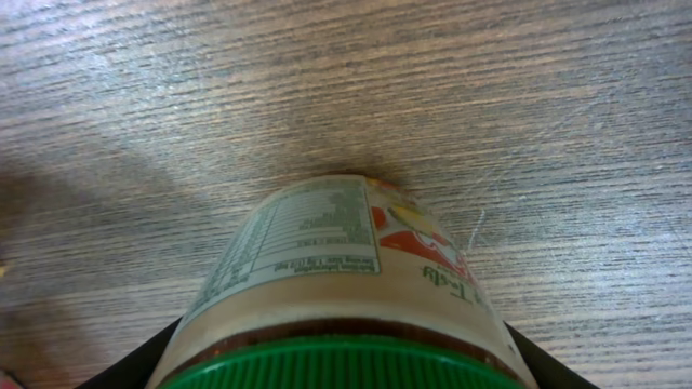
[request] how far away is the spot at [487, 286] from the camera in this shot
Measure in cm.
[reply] 11.9 cm
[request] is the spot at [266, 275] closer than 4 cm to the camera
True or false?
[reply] false
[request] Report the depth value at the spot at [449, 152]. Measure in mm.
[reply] 101 mm
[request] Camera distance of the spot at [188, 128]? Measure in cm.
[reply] 10.3 cm
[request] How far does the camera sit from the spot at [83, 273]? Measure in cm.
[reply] 12.8 cm
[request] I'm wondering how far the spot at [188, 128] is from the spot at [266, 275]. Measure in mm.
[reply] 60 mm
